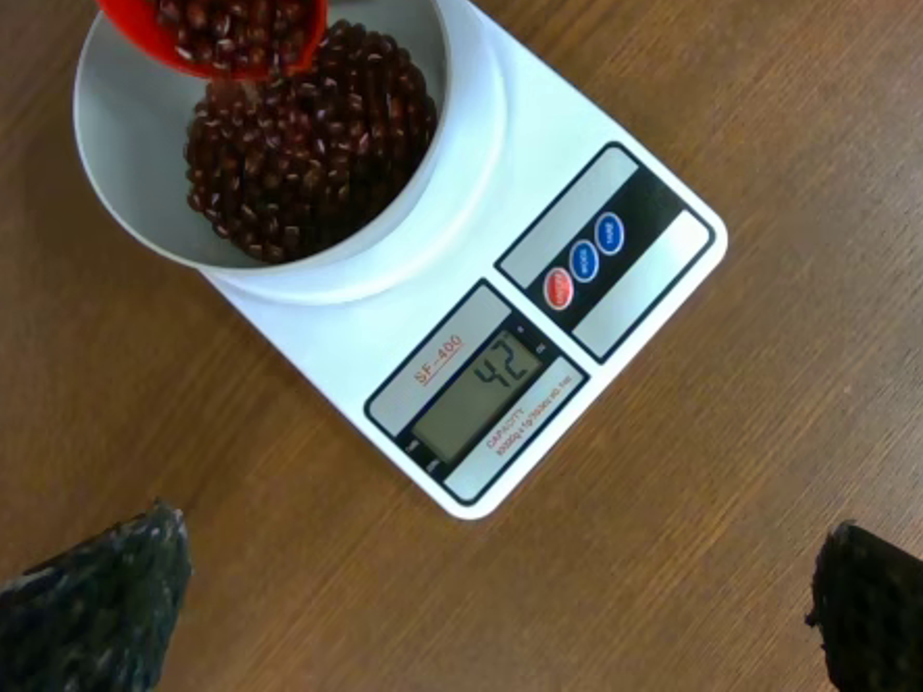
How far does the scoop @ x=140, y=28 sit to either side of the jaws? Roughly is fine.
Maybe 10cm left.

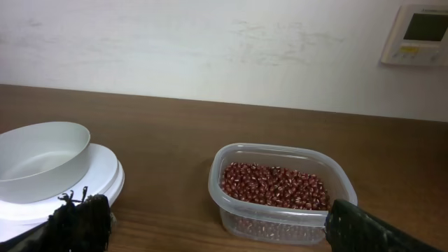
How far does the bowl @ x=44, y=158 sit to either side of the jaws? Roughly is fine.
Maybe 25cm left.

